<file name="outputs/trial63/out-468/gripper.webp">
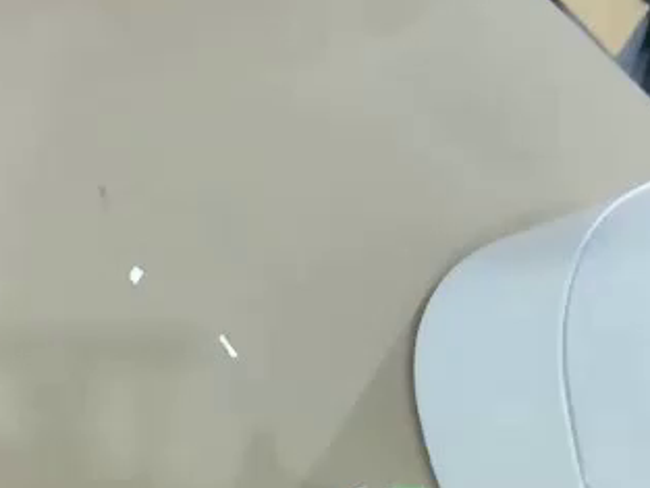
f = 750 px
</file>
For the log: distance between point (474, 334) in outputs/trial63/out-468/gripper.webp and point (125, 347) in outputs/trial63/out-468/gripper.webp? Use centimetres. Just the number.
11.3

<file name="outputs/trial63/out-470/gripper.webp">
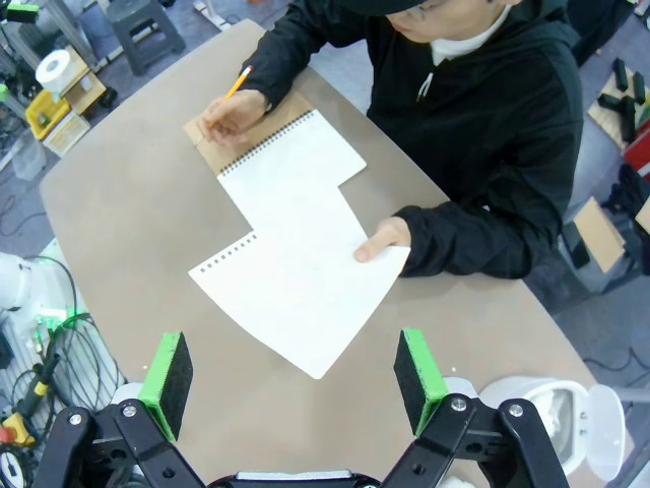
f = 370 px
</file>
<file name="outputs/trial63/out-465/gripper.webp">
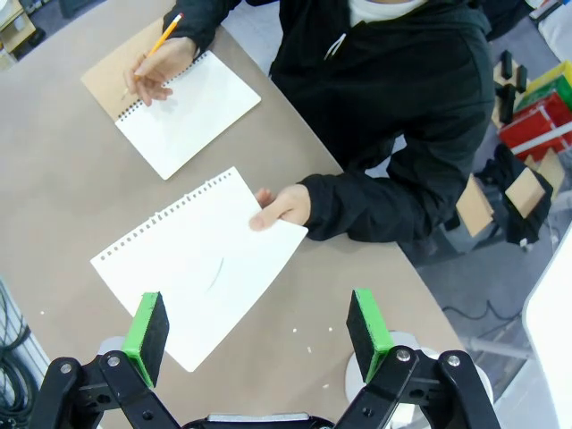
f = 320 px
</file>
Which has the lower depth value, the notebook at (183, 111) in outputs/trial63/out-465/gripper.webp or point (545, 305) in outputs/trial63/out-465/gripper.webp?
notebook at (183, 111) in outputs/trial63/out-465/gripper.webp

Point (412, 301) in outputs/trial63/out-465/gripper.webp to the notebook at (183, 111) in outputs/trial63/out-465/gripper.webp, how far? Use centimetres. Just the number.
50.0

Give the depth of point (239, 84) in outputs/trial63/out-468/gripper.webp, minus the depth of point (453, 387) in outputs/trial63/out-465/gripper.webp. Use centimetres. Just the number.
19.3

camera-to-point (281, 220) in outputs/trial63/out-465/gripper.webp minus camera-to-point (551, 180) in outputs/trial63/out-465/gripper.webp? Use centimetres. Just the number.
-95.8

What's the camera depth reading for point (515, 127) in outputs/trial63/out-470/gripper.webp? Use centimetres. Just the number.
43.3

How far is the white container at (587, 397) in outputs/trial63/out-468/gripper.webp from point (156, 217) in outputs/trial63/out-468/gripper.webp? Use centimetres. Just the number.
14.9

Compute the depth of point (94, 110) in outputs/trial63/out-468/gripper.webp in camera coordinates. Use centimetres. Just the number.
25.1

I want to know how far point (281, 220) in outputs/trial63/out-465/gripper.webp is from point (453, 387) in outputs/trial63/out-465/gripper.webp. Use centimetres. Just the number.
33.3

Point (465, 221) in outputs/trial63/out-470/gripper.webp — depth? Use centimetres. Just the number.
48.2

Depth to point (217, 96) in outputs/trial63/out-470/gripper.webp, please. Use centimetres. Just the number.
64.2

